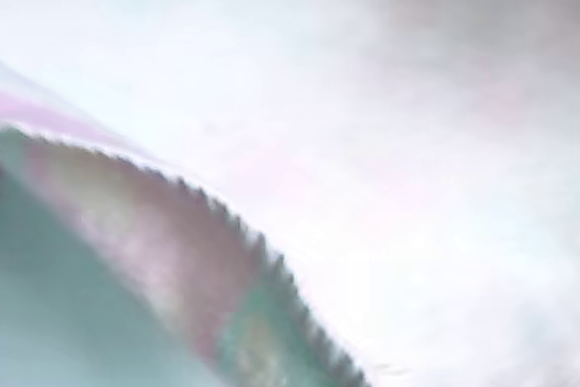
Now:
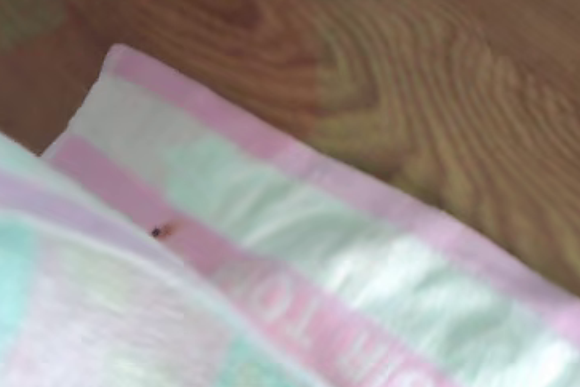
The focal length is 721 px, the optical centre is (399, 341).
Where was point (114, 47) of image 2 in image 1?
out of view
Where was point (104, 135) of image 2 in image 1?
out of view
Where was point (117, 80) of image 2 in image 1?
out of view
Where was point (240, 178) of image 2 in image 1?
out of view
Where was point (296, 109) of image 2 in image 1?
out of view
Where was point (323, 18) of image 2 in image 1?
out of view
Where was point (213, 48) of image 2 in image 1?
out of view
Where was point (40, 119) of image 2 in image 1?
out of view
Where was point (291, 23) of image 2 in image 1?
out of view
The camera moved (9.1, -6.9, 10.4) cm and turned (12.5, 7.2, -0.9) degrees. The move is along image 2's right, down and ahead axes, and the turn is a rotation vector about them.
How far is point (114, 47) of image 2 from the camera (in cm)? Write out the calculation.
In image 1: out of view, so can't triangulate
Estimated depth ≈ 28.5 cm
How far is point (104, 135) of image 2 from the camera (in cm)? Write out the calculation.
In image 1: out of view, so can't triangulate
Estimated depth ≈ 27.3 cm
